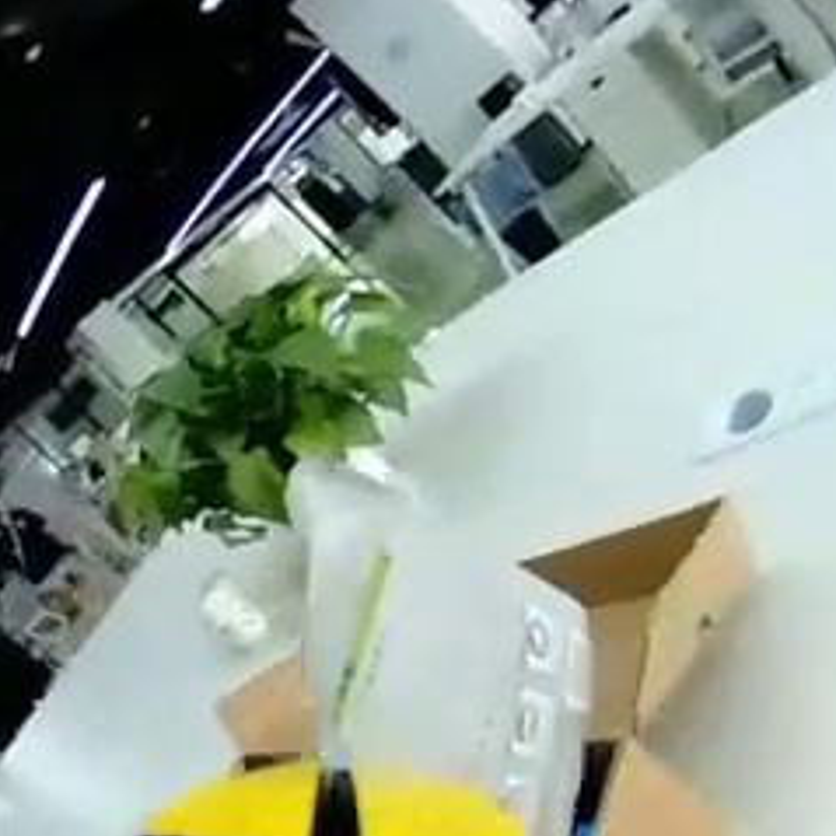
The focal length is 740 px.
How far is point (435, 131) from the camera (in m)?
5.476
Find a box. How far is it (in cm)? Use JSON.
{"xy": [701, 554], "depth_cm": 28.3}
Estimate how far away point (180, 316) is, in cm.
619.6
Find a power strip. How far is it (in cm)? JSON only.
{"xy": [764, 411], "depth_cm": 43.4}
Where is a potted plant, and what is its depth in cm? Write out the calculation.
Position in the image: (281, 386)
Opposite edges: (137, 527), (389, 295)
Apparent span = √((389 - 137)² + (527 - 295)²) = 343 px
Real span ≈ 35.7 cm
Distance from the camera = focal length · real span / apparent span = 740 · 35.7 / 343 = 77.0 cm
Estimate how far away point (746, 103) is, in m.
2.750
